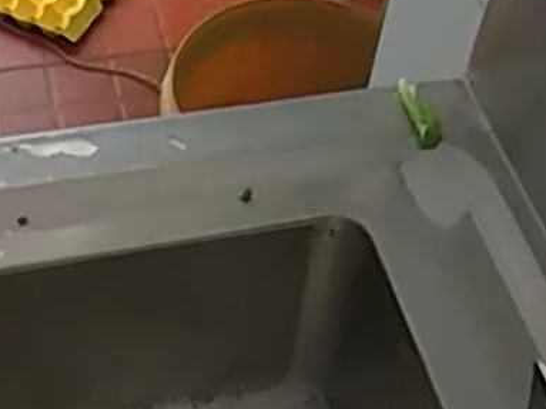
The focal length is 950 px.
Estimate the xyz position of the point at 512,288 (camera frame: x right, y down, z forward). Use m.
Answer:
(0.114, 0.040, 0.457)

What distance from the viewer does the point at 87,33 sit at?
155.2 cm

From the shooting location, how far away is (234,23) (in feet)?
3.875

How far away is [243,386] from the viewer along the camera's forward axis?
58.9cm

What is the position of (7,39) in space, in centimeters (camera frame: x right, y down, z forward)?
(-42.7, -26.6, 152.7)

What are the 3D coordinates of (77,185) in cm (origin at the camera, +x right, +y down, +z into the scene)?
(-9.3, -0.9, 45.0)

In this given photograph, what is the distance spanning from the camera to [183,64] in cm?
123.6

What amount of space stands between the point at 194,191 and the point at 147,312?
0.476ft

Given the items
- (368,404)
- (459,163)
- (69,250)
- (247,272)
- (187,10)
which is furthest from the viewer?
(187,10)

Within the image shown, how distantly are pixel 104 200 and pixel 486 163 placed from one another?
195mm

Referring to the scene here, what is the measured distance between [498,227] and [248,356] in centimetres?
18.4

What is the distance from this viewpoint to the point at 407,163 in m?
0.486

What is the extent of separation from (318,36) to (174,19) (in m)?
0.497

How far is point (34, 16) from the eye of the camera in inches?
60.24

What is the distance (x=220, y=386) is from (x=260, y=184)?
17.1 cm

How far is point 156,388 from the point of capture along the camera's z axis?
0.596 m

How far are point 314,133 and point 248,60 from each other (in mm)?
708

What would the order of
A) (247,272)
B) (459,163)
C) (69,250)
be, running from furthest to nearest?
(247,272) → (459,163) → (69,250)

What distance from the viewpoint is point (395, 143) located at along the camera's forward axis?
0.491m

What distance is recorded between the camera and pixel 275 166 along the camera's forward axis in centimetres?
48.4

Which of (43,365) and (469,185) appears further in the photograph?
(43,365)

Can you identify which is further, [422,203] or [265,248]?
[265,248]

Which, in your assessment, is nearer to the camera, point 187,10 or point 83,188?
point 83,188
